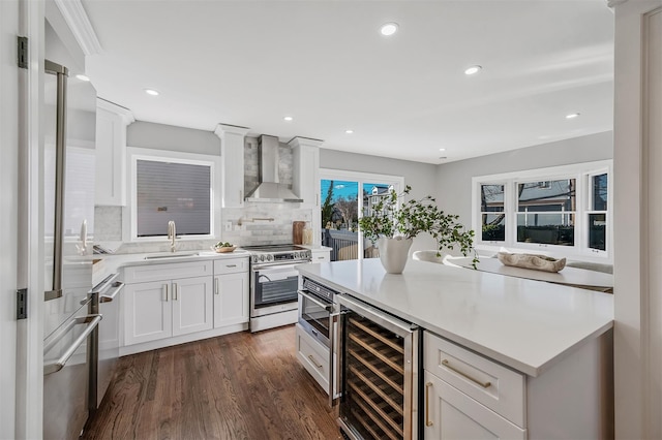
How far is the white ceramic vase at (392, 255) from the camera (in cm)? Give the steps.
Edge pixels: (396, 236), (395, 274)
Real span ≈ 27.1 cm
Span in pixels = √((396 − 395)² + (274 − 236)²) = 38 px
Focal length ≈ 280 px
Depth = focal length × real span / span in pixels = 280 × 27.1 / 38 = 199.7 cm
